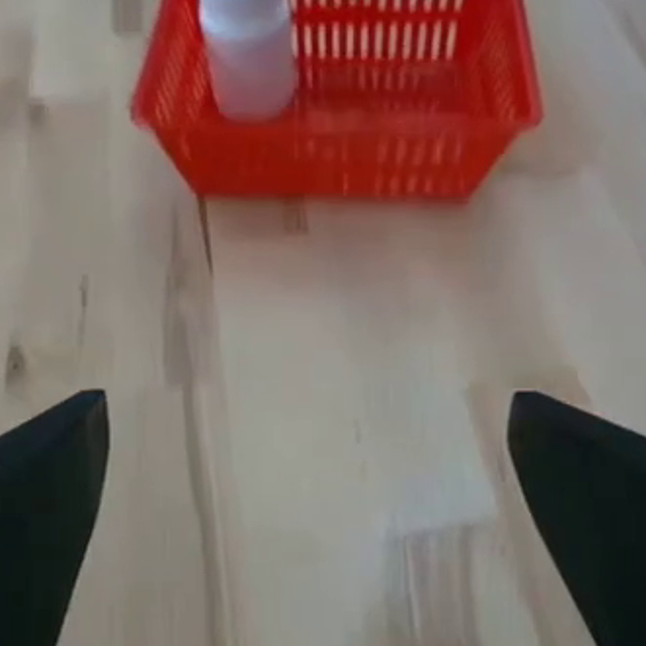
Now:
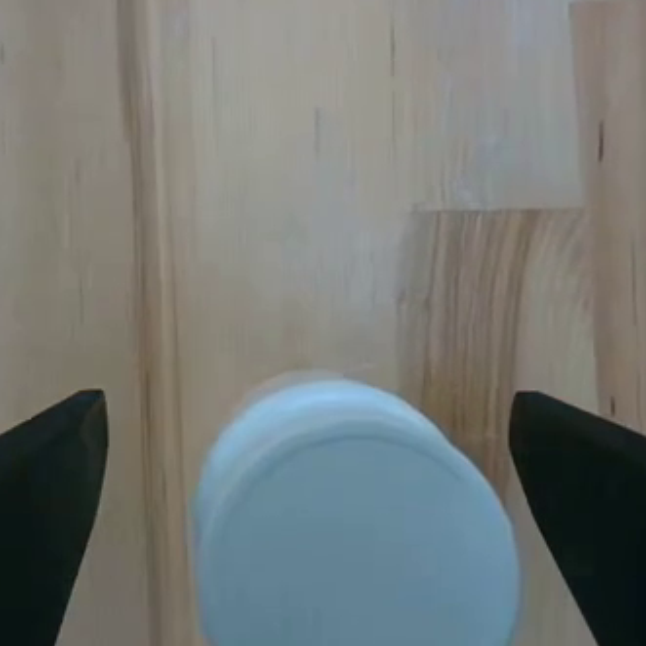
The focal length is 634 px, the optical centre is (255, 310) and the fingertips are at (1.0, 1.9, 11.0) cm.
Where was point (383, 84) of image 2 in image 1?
[353, 448]
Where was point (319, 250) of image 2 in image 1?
[323, 572]
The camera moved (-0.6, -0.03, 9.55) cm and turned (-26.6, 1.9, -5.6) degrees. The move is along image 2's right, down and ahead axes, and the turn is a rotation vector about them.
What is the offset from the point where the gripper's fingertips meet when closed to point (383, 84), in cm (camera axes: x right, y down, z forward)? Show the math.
Match in image 1: (353, 448)
Lens distortion: small
Without the rotation = (353, 448) rotated by (26.6, -1.9, 5.6) degrees = (332, 157)
Parallax in y = 157 - 84 = 73 px
Pixels from centre = 157 - 310 = -153 px
Depth = (focal length * move down - pixels from centre * move ahead) / parallax = (634 * (-0.03) - (-153) * 9.55) / 73 = (-19.02 - (-1461.15)) / 73 = 1442.13 / 73 = 19.8 cm
Right of the camera = (x - centre x) * depth / focal length = (383 - 255) * 19.8 / 634 = 4.0 cm
Down from the camera = (y - centre y) * depth / focal length = (84 - 310) * 19.8 / 634 = -7.1 cm
From the fingertips = (right, down, depth) - fingertips = (4.0, -7.1, 19.8) - (1.0, 1.9, 11.0) = (3.0, -9.0, 8.8) cm
Between the fingers? no
